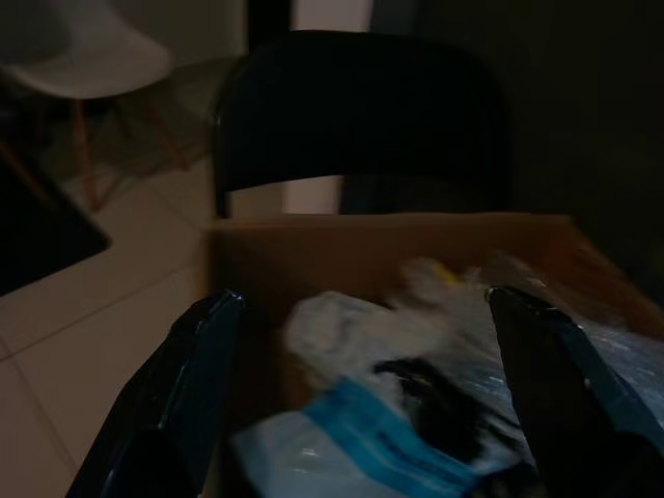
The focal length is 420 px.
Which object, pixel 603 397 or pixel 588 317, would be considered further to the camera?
pixel 588 317

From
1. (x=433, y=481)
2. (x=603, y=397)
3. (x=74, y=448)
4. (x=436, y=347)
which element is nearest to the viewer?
(x=603, y=397)

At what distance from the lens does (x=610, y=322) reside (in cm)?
42.8

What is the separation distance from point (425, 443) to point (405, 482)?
0.036m

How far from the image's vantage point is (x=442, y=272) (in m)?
0.502

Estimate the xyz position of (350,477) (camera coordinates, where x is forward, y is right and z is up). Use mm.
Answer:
(349, 12, -188)

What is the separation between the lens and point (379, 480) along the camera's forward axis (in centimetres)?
34.3

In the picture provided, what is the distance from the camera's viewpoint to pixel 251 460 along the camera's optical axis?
1.217 ft

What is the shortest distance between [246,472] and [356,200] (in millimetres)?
600

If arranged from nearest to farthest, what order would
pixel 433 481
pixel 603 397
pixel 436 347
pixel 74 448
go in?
pixel 603 397
pixel 433 481
pixel 436 347
pixel 74 448

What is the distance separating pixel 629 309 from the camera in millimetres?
453

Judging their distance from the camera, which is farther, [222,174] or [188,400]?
[222,174]

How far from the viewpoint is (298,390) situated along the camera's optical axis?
0.471 meters

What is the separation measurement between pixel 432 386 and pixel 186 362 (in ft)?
1.173

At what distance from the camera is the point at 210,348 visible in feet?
0.280

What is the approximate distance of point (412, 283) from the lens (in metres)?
0.488

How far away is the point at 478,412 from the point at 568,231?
0.282 m

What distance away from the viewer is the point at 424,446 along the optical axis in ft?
1.165

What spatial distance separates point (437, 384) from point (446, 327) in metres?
0.066

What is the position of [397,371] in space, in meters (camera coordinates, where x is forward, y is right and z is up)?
(0.422, 0.061, -0.122)

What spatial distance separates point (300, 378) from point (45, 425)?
27.08 inches

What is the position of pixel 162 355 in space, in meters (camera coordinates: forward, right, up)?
(0.078, -0.032, -0.020)

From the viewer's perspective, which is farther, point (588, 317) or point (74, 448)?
point (74, 448)
